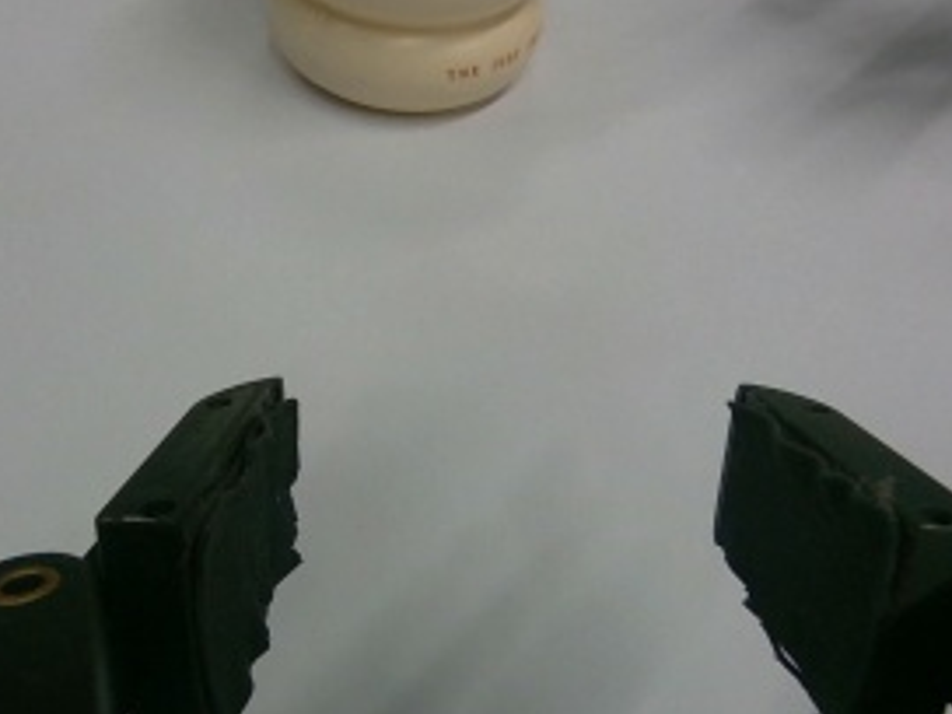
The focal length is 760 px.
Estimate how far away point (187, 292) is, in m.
0.226
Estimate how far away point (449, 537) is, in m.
0.192
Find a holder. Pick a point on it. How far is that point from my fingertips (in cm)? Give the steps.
Where the fingertips would meet: pixel (502, 463), depth ~ 11.4 cm
Holder: pixel (407, 47), depth ~ 25.3 cm
Ahead = object depth - fingertip depth = 25.3 - 11.4 = 13.9 cm
Right of the fingertips ~ -2.0 cm
Down from the fingertips ~ -13.0 cm
Distance = sqrt(ahead**2 + right**2 + down**2) = sqrt(13.9**2 + (-2.0)**2 + (-13.0)**2) = 19.1 cm
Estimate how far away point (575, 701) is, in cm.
17.3
